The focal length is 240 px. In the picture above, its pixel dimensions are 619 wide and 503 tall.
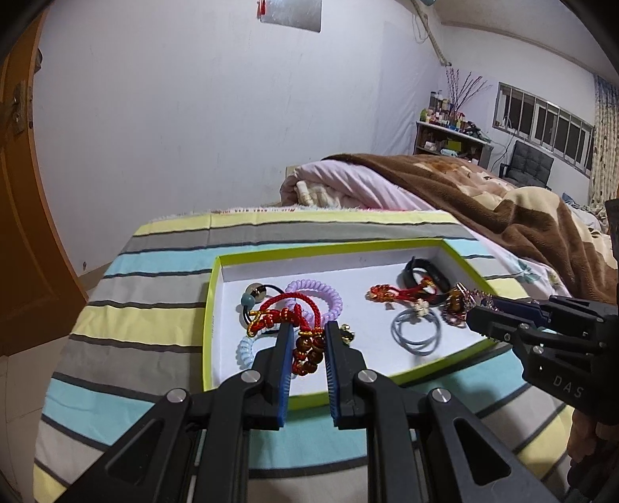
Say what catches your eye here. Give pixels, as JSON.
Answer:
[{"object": "red cord bracelet", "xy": [307, 350]}]

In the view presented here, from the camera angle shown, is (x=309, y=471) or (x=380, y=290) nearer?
(x=309, y=471)

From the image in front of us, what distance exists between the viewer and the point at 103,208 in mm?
814

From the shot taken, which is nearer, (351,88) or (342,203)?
(342,203)

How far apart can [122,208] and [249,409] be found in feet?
3.972

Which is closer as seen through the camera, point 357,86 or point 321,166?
point 321,166

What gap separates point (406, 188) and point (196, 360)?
61.9 centimetres

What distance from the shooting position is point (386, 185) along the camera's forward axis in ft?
1.859

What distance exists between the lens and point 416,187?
1.983 ft

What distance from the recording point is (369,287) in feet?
0.824

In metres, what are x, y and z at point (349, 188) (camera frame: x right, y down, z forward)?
(0.103, -0.161, 0.602)

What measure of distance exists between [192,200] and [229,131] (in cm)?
39.2

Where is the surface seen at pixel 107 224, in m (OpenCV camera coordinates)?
(-0.948, -0.146, 0.857)

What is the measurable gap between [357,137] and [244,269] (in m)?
1.658

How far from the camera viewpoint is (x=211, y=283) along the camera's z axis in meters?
0.197

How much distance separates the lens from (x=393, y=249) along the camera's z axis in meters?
0.279

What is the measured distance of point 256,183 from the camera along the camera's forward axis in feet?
4.273

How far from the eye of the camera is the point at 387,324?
0.210 m
